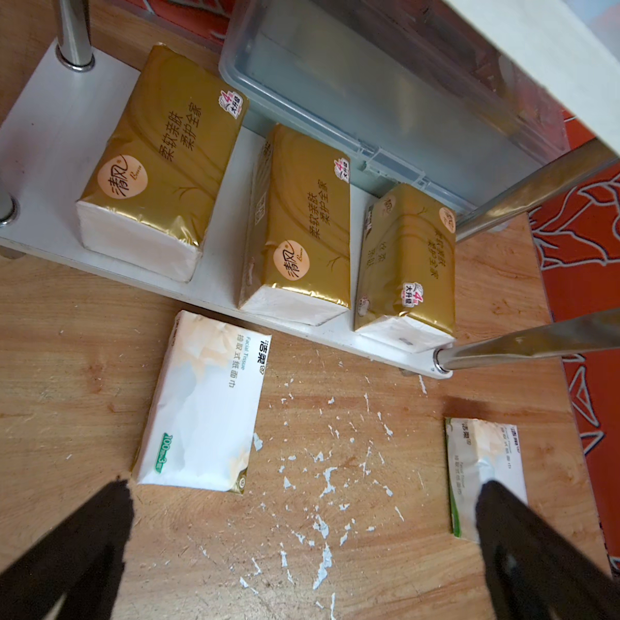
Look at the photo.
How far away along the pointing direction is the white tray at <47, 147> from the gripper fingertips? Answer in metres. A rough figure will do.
That'd be 0.25 metres.
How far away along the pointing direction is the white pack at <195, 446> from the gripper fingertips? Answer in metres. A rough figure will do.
That'd be 0.14 metres.
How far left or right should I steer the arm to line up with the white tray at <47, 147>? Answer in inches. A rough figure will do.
From here, 8 inches to the left.
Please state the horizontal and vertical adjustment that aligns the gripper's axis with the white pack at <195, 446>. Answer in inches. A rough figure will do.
Go 3 inches to the left and 6 inches down.
